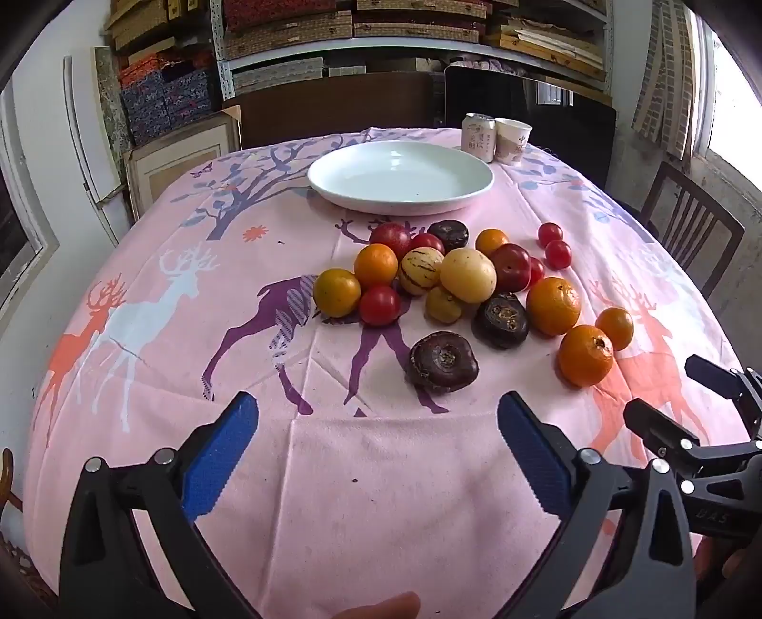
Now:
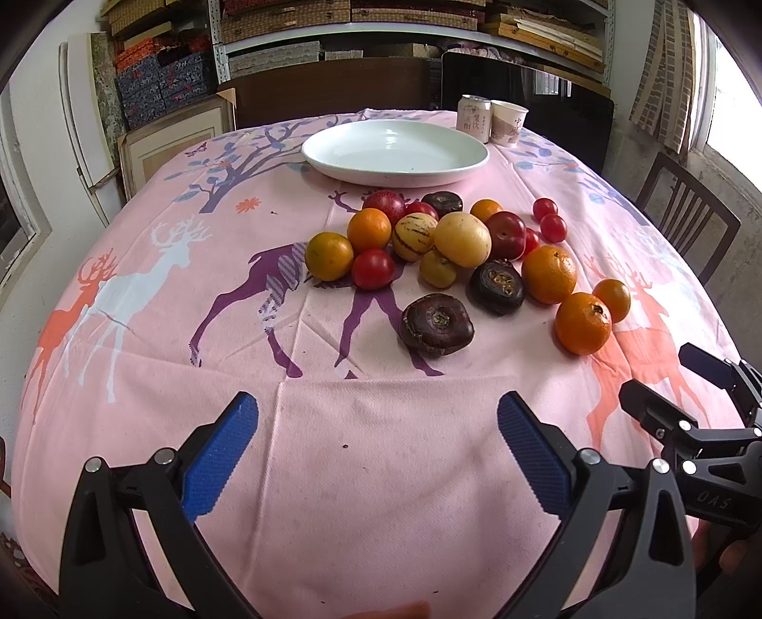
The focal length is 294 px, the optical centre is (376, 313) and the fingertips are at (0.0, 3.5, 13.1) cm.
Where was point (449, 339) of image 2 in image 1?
[454, 378]
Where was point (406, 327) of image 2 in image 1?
[413, 366]
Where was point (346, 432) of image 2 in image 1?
[355, 467]
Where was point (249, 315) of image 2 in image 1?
[260, 350]
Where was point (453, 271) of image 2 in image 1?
[459, 307]
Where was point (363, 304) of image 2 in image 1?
[371, 341]
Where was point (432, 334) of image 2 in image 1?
[439, 373]
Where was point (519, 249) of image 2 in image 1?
[524, 281]
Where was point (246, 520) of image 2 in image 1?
[262, 547]
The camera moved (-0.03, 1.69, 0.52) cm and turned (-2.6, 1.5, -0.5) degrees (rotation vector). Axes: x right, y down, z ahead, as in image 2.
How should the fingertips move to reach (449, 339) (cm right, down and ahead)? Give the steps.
Same point in image 1: (454, 378)
Lens distortion: too large to triangulate
Depth ~ 16.9 cm
Right of the camera = (x - centre x) * depth / focal length = (449 - 376) * 16.9 / 294 = 4.2 cm
Down from the camera = (y - centre y) * depth / focal length = (339 - 313) * 16.9 / 294 = 1.5 cm
From the fingertips = (right, down, depth) - fingertips = (4.2, 1.5, 16.9) - (0.0, 3.5, 13.1) = (4.2, -2.0, 3.8) cm
Would the fingertips close on that exact spot? no
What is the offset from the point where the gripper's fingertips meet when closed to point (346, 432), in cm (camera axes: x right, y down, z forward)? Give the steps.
Same point in image 1: (355, 467)
Lens distortion: too large to triangulate
Depth ~ 14.9 cm
Right of the camera ~ -1.6 cm
Down from the camera ~ 6.4 cm
From the fingertips = (right, down, depth) - fingertips = (-1.6, 6.4, 14.9) - (0.0, 3.5, 13.1) = (-1.6, 2.9, 1.8) cm
Would the fingertips close on that exact spot? no
